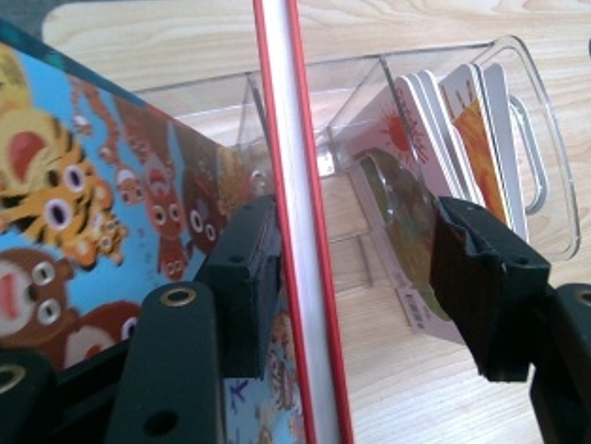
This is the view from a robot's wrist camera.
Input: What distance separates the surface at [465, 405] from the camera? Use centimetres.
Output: Close to 36 centimetres.
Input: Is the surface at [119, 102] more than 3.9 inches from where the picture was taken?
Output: yes
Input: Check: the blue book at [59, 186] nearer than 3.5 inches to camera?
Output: no
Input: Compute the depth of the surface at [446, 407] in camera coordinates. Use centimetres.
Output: It's about 35 centimetres away.
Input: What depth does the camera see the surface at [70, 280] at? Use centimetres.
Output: It's about 12 centimetres away.
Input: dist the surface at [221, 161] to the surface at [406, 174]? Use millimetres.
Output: Close to 121 millimetres.
